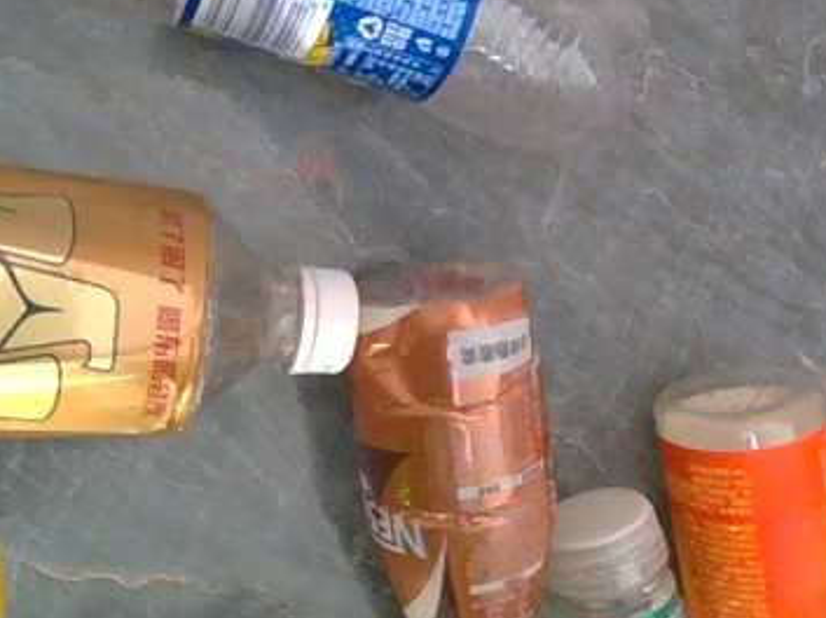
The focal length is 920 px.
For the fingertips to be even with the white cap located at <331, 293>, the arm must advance 14.6 cm.
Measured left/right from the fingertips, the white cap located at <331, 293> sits 3.2 cm to the left.
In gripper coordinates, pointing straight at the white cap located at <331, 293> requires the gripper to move down.
